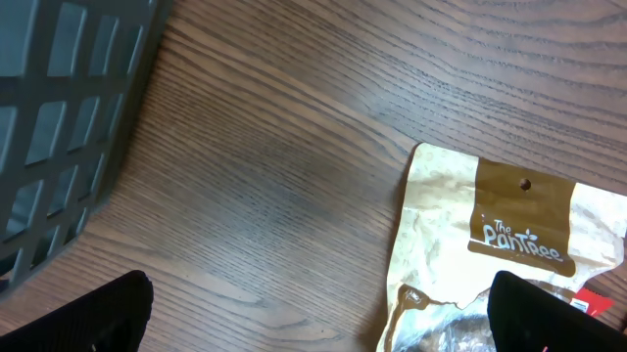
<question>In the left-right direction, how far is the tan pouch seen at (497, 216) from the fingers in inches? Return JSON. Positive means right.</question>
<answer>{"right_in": 4.7}</answer>
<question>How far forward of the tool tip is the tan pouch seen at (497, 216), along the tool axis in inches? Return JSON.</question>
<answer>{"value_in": 4.1}</answer>
